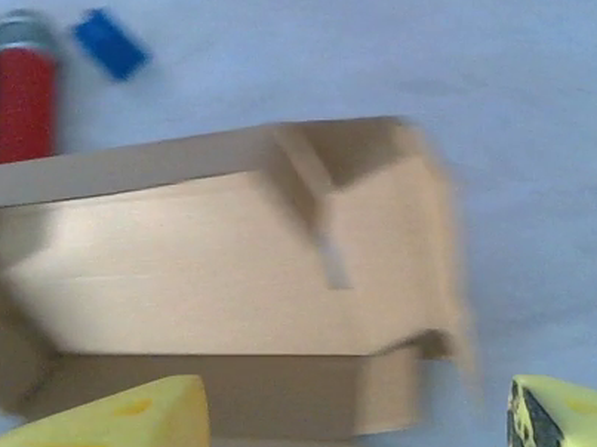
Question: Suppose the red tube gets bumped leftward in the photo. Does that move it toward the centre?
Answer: no

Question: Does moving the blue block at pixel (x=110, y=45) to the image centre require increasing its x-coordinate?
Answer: yes

